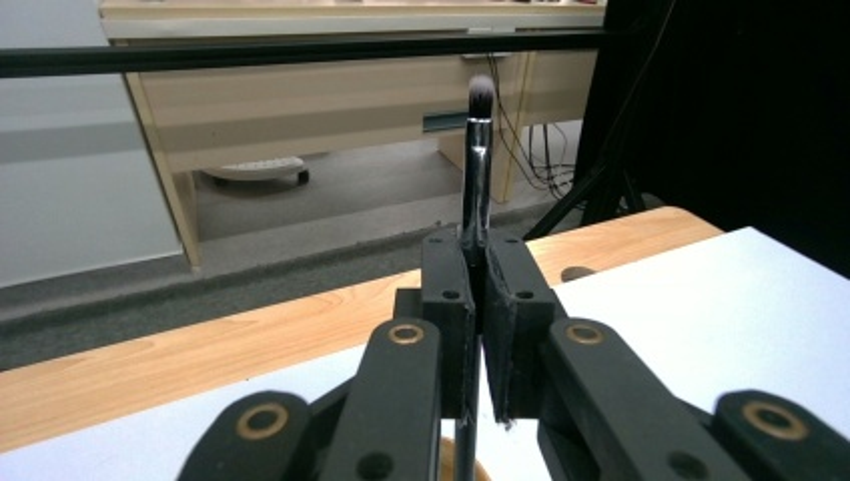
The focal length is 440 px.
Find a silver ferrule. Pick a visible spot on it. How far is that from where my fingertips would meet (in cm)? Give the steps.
Where the fingertips would meet: pixel (462, 269), depth ≈ 11.4 cm
Silver ferrule: pixel (480, 125), depth ≈ 9.4 cm
Forward = object depth − fingertip depth = 9.4 − 11.4 = -2.0 cm
Right of the fingertips ≈ 0.2 cm
Down from the fingertips ≈ -3.3 cm
Straight-line distance = √(forward² + right² + down²) = √((-2.0)² + 0.2² + (-3.3)²) = 3.9 cm
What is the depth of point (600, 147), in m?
1.458
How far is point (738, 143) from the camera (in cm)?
124.4
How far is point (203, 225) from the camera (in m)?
1.579
